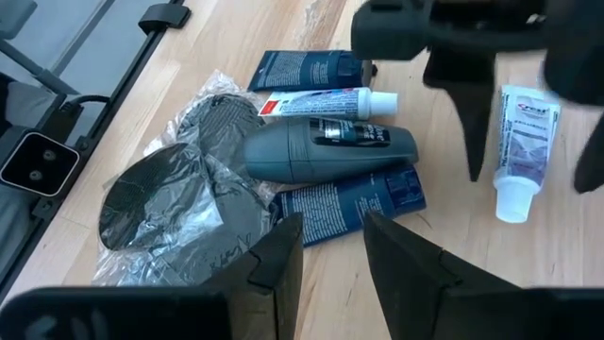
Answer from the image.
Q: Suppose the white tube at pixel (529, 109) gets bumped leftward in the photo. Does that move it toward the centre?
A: yes
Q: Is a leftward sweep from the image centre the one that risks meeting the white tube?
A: no
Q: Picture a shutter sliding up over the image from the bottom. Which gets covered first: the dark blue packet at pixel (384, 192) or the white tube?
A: the dark blue packet
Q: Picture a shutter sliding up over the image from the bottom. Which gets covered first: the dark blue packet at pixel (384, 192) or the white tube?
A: the dark blue packet
